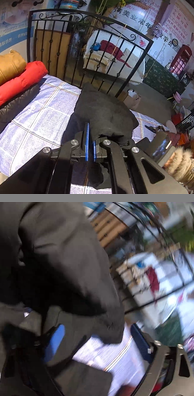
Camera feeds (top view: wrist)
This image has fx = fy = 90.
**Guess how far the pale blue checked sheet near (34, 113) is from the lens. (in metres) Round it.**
Roughly 0.35 m.

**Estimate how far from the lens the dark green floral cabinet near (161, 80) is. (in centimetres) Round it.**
Approximately 214 cm.

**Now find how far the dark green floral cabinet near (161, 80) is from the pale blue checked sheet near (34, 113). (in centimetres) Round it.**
Roughly 287 cm.

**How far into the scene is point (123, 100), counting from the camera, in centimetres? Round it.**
Estimated at 123 cm.

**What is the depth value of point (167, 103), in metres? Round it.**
It's 2.21 m away.

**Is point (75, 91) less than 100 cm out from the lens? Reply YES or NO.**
YES

